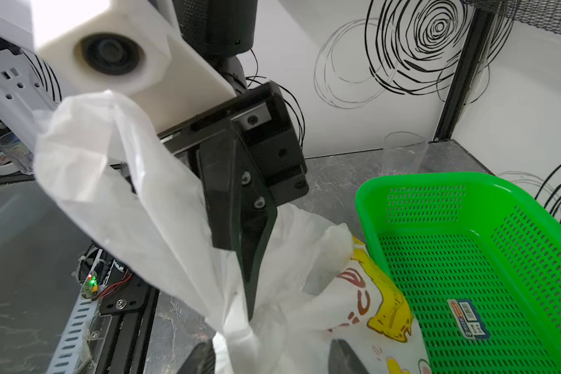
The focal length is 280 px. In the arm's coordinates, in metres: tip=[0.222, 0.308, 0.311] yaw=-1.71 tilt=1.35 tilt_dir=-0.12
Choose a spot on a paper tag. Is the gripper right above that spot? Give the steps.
Paper tag: at (471, 324)
Going straight down, the gripper lands: below the picture
Error right in the picture ≈ 0.258 m
Error up in the picture ≈ 0.153 m
Picture right, in the arm's axes = (cos(yaw), sin(yaw)) = (cos(-1.71), sin(-1.71)) = (-0.139, -0.990)
Picture up, in the arm's axes = (-sin(yaw), cos(yaw)) = (0.990, -0.139)
Move = error right × picture right + error up × picture up = 0.258 × (-0.139, -0.990) + 0.153 × (0.990, -0.139) = (0.116, -0.277) m
Goal = tip + move = (0.222, 0.308) + (0.116, -0.277) = (0.338, 0.031) m
Length of the move = √(0.116² + (-0.277)²) = 0.300 m
Lined up (within 0.02 m)? 0.300 ≥ 0.02, so no
